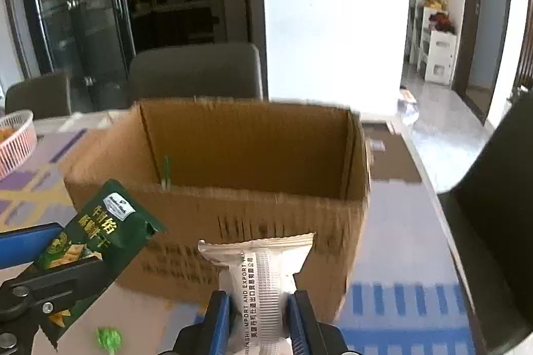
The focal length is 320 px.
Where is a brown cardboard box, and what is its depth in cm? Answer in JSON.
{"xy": [253, 170], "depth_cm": 35.1}
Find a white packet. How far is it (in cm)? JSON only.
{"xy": [258, 272], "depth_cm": 11.9}
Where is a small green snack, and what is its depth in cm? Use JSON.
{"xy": [113, 228], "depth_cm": 14.4}
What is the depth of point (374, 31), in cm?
110.6
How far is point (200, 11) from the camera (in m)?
2.80
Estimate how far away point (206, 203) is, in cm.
20.0
